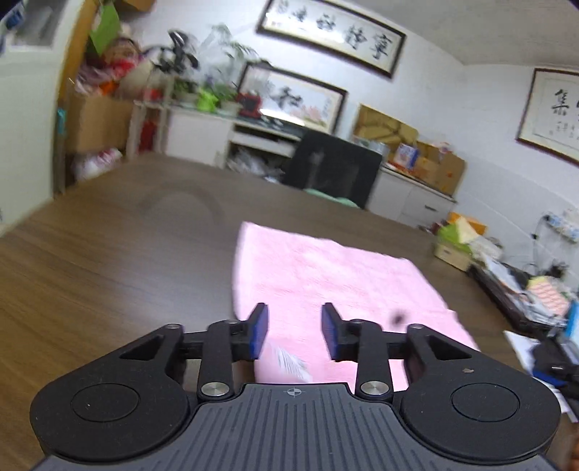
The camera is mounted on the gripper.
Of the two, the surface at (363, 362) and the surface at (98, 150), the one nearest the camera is the surface at (363, 362).
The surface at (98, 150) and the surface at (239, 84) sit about 4 ft from each other.
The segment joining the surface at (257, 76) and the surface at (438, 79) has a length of 5 ft.
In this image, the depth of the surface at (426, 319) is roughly 1 ft.
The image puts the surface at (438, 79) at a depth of 6 ft.
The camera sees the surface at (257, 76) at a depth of 5 ft.
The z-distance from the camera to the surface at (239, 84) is 6 ft.
